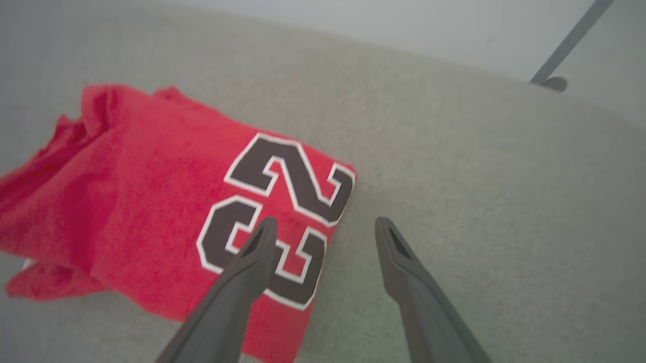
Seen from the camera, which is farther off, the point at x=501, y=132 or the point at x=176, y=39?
The point at x=176, y=39
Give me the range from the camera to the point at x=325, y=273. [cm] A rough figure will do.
18 cm
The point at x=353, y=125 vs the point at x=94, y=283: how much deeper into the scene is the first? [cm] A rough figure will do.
10 cm
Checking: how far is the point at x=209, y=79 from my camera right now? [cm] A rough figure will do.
29 cm
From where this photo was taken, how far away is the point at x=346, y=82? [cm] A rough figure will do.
30 cm
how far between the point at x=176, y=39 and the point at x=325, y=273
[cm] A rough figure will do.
36 cm
